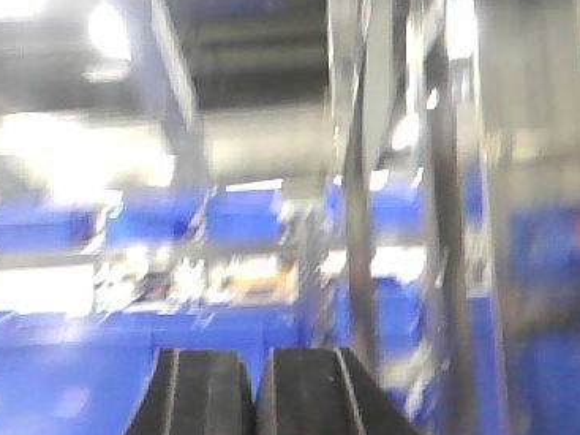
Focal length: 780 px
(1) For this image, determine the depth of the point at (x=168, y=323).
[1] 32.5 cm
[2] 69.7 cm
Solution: 2
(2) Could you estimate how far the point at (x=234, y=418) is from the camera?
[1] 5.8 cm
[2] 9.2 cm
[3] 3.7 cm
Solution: 2
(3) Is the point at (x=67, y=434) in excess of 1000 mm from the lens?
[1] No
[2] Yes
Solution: 1
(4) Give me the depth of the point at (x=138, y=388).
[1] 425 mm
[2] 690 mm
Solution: 2
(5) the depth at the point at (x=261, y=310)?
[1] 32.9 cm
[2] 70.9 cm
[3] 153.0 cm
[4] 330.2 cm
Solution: 2
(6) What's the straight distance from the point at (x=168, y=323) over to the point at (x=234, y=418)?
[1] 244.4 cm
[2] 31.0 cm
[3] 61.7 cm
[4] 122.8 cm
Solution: 3
